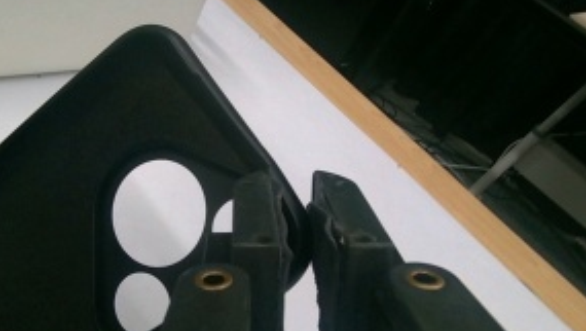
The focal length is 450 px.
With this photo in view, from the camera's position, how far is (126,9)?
0.968 feet

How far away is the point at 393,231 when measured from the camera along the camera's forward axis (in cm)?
35.0

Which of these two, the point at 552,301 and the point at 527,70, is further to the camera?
the point at 527,70

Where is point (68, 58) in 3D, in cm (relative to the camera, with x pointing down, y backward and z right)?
(-7.3, -29.3, -15.3)

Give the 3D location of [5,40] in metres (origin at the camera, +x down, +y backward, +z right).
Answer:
(-0.075, -0.254, -0.172)

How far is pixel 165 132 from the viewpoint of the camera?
3.76 inches

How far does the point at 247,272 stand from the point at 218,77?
335 mm

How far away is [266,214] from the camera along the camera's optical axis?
0.272 feet

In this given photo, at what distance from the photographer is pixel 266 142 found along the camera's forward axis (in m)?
0.355

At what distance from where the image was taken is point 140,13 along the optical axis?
30.4cm

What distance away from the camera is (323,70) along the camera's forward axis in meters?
0.527

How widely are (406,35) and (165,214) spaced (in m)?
1.404

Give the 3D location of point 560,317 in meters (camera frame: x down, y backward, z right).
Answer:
(0.131, -0.399, 0.228)

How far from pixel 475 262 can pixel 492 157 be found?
183.8 centimetres

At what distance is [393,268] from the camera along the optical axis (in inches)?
2.89

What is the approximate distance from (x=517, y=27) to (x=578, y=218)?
744mm

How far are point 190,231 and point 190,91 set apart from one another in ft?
0.586

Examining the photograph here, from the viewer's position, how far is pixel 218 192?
3.69 inches

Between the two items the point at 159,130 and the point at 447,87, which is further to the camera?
the point at 447,87

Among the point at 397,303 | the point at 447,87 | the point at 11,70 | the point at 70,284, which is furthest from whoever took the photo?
the point at 447,87

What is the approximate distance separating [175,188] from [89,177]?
18.9cm

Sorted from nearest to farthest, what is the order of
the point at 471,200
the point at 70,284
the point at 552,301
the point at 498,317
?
1. the point at 70,284
2. the point at 498,317
3. the point at 552,301
4. the point at 471,200

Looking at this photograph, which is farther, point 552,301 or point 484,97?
point 484,97
